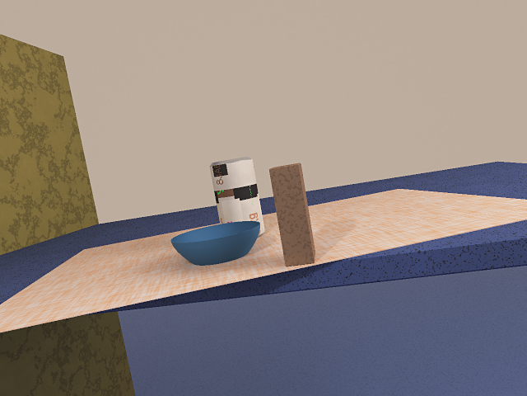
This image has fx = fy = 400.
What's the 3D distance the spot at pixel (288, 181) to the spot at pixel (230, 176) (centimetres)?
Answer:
19.1 cm
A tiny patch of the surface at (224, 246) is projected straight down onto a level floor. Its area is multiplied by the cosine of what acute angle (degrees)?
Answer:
64 deg
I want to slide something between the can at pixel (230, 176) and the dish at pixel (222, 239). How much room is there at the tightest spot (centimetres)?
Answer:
1.9 cm
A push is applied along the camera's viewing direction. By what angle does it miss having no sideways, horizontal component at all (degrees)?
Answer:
85 deg
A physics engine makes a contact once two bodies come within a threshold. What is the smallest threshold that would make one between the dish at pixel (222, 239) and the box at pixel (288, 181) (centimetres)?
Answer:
4.5 cm
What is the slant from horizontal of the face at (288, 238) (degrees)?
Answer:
90 deg
